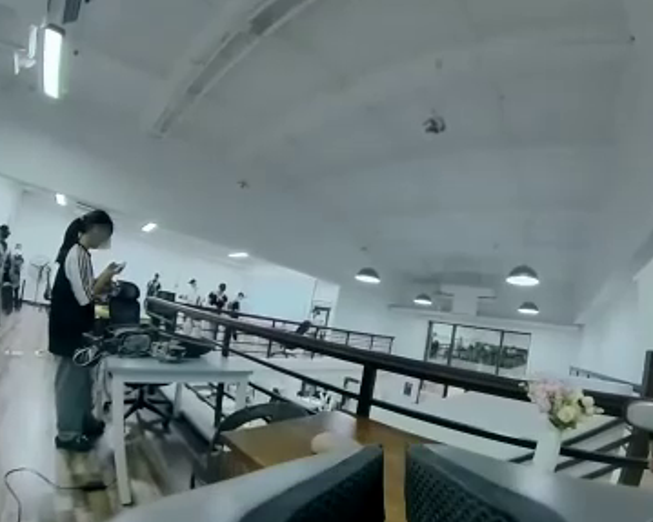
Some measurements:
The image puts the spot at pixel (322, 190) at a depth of 4.8 m.
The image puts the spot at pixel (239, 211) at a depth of 4.5 m.
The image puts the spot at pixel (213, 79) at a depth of 2.6 m.
